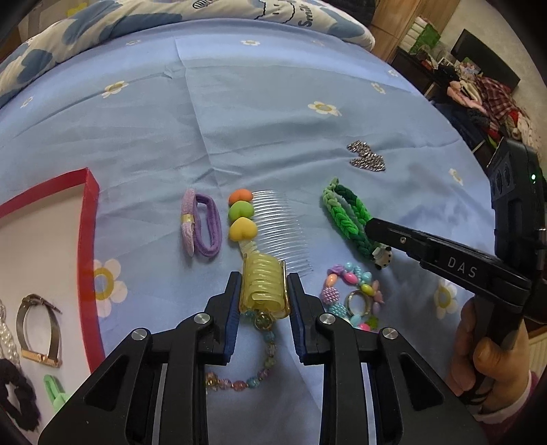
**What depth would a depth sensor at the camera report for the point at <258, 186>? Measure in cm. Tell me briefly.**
Around 18.4cm.

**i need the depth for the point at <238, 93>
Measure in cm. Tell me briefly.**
24.5cm, roughly.

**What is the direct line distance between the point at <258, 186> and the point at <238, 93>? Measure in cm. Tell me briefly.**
~15.9cm

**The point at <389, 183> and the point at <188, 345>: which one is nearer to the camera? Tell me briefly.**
It's the point at <188, 345>.

